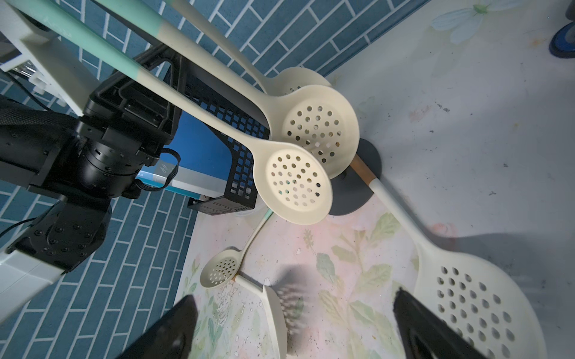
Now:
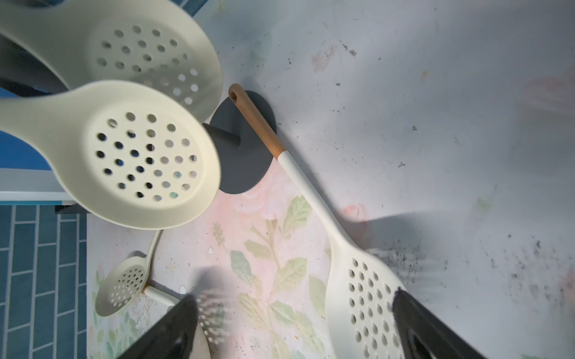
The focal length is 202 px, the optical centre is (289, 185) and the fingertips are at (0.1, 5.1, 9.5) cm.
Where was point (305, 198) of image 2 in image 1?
[393, 215]
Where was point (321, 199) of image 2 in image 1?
[408, 216]
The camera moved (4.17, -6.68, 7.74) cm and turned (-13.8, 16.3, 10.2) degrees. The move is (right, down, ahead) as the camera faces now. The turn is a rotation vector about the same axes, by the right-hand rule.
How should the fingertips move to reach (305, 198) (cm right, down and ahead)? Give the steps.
Same point in image 1: (393, 215)
Lens distortion: small
Without the rotation = (393, 215) rotated by (13.8, -16.3, -10.2) degrees = (327, 153)
Disparity in y = 153 - 198 = -45 px
Pixels from centre = 153 - 185 = -32 px
Depth = (focal length * move down - pixels from centre * move ahead) / disparity = (202 * (-6.68) - (-32) * 7.74) / (-45) = (-1349.36 - (-247.68)) / (-45) = -1101.68 / (-45) = 24.5 cm
Right of the camera ≈ 1.8 cm
Down from the camera ≈ 1.5 cm
Offset = (right, down, depth) - fingertips = (1.8, 1.5, 24.5) - (0.1, 5.1, 9.5) = (1.7, -3.6, 15.0) cm
Between the fingers? no
